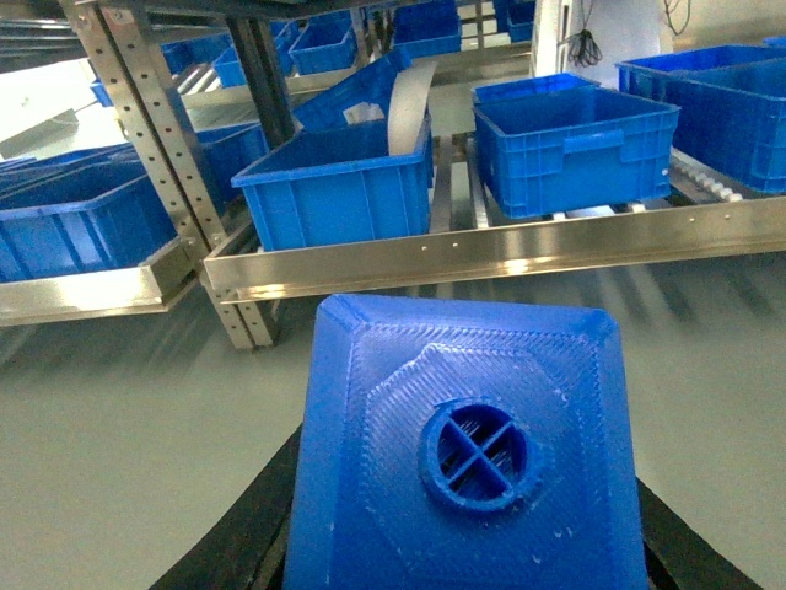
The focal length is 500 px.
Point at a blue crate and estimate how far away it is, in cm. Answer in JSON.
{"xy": [464, 461], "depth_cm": 6.5}
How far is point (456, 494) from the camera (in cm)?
6.3
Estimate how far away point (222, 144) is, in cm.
141.4
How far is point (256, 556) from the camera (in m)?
0.062
